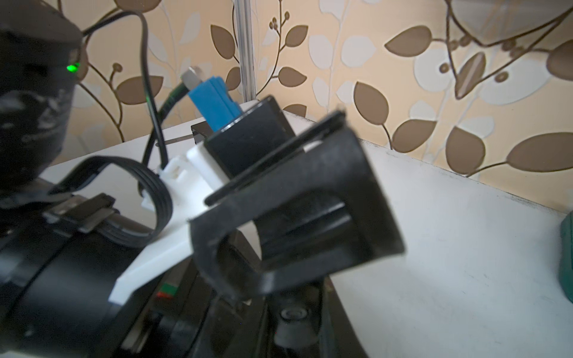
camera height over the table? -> 23.6 centimeters
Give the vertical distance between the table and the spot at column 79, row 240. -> 15.6 centimeters
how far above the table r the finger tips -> 13.9 centimeters
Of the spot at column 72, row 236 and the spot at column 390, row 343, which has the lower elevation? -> The spot at column 390, row 343
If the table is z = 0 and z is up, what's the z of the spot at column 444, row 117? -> 9.2 centimeters
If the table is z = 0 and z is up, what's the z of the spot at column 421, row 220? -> 0.0 centimeters
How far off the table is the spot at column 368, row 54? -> 17.8 centimeters
